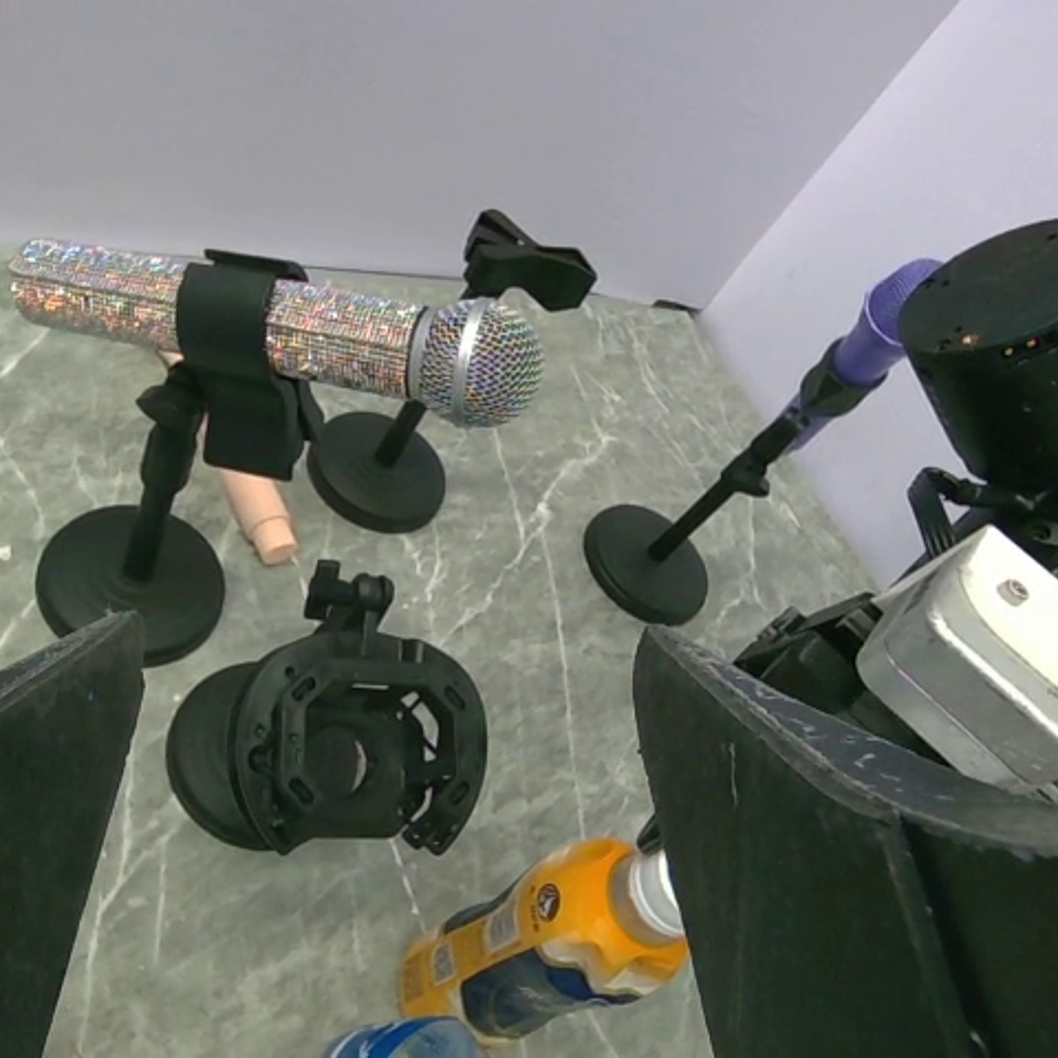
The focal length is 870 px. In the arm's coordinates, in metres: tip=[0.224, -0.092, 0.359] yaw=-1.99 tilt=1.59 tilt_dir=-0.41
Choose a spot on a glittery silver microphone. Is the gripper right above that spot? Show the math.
Glittery silver microphone: pixel (347, 340)
Going straight down, the gripper lands at: (112, 1020)
Offset right in the picture ≈ 0.008 m
Offset up in the picture ≈ 0.191 m
Picture right, in the arm's axes = (cos(yaw), sin(yaw)) = (cos(-1.99), sin(-1.99)) = (-0.407, -0.913)
Picture up, in the arm's axes = (-sin(yaw), cos(yaw)) = (0.913, -0.407)
Move = offset right × picture right + offset up × picture up = 0.008 × (-0.407, -0.913) + 0.191 × (0.913, -0.407) = (0.171, -0.085) m
Target = tip + move = (0.224, -0.092) + (0.171, -0.085) = (0.395, -0.177) m
Length of the move = √(0.171² + (-0.085)²) = 0.191 m
Lined up (within 0.02 m)? 0.191 ≥ 0.02, so no
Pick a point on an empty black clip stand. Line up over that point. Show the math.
Empty black clip stand: pixel (523, 256)
Going straight down, the gripper lands at: (112, 1020)
Offset right in the picture ≈ 0.113 m
Offset up in the picture ≈ 0.362 m
Picture right, in the arm's axes = (cos(yaw), sin(yaw)) = (cos(-1.99), sin(-1.99)) = (-0.407, -0.913)
Picture up, in the arm's axes = (-sin(yaw), cos(yaw)) = (0.913, -0.407)
Move = offset right × picture right + offset up × picture up = 0.113 × (-0.407, -0.913) + 0.362 × (0.913, -0.407) = (0.285, -0.251) m
Target = tip + move = (0.224, -0.092) + (0.285, -0.251) = (0.509, -0.343) m
Length of the move = √(0.285² + (-0.251)²) = 0.380 m
Lined up to begin with (within 0.02 m)? 0.380 ≥ 0.02, so no
